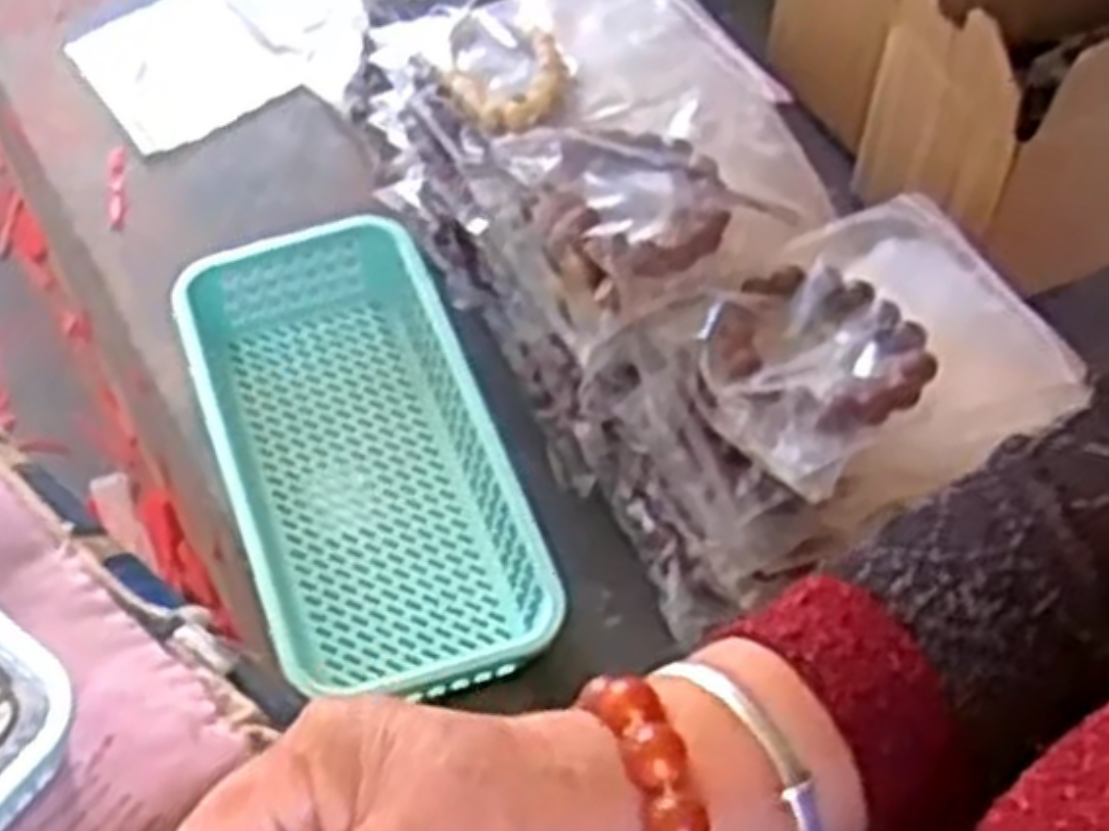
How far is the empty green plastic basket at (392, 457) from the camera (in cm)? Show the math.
Edge pixels: (297, 231), (441, 695)
Physical size ≈ 24.2 cm
Apparent size = √((441 - 297)² + (695 - 231)²) = 486 px
Focal length ≈ 1540 px
Distance = focal length × physical size / apparent size = 1540 × 24.2 / 486 = 76.7 cm
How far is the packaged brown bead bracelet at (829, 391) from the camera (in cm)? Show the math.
Edge pixels: (725, 293), (875, 432)
Physical size ≈ 8.5 cm
Apparent size = √((875 - 725)² + (432 - 293)²) = 205 px
Distance = focal length × physical size / apparent size = 1540 × 8.5 / 205 = 63.9 cm
